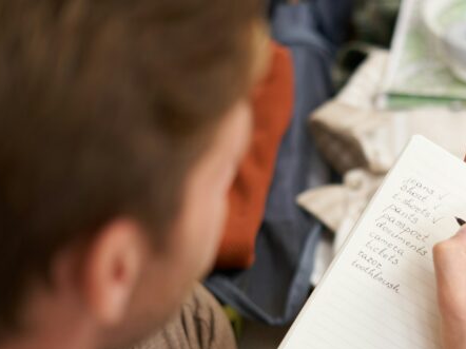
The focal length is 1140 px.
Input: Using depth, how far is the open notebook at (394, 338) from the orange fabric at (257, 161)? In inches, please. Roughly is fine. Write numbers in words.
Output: Fourteen inches.
